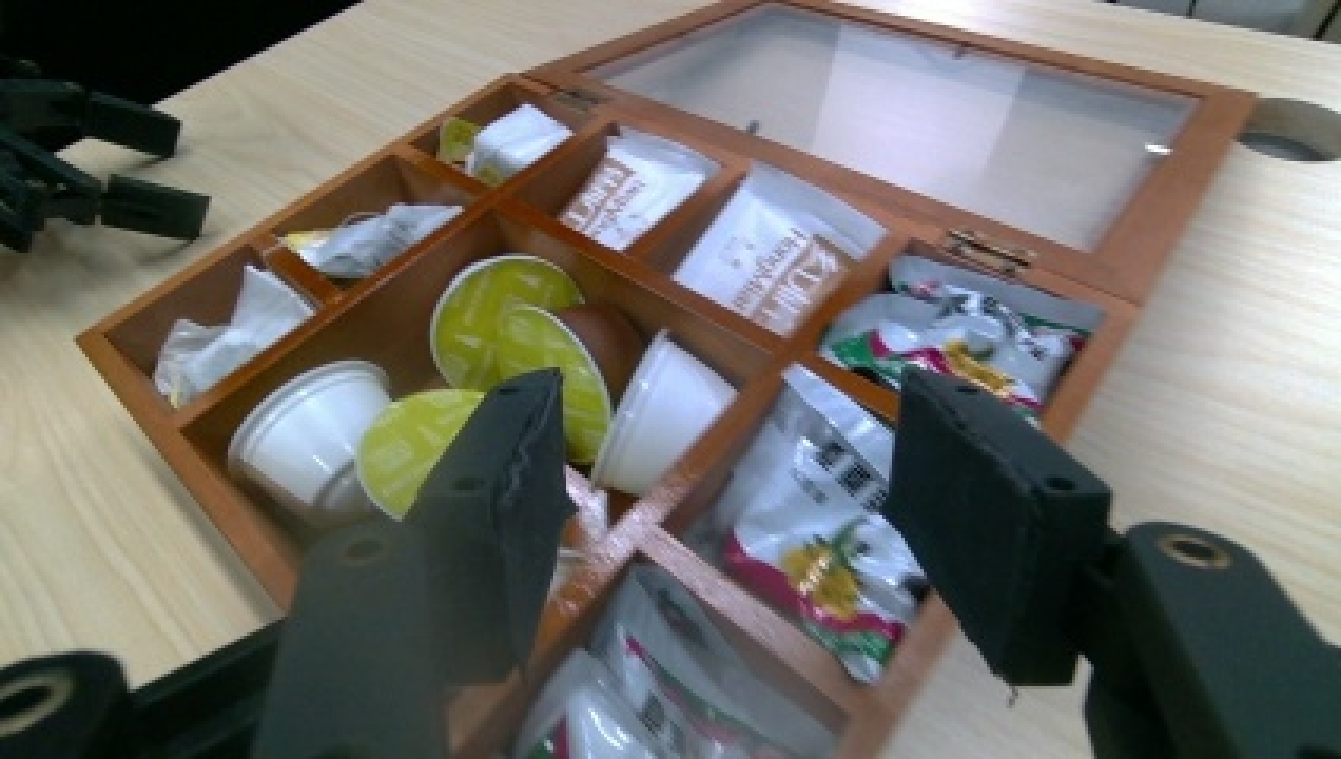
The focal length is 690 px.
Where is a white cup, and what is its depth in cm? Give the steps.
Position in the image: (298, 434)
Endpoints: (295, 510), (316, 369)
Span in pixels = √((316 − 295)² + (510 − 369)²) = 143 px
True span ≈ 4.2 cm
Distance from the camera = focal length × true span ÷ span in pixels = 690 × 4.2 ÷ 143 = 20.3 cm
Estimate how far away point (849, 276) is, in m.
0.203
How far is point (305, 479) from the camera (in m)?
0.196
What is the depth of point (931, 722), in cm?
17.6
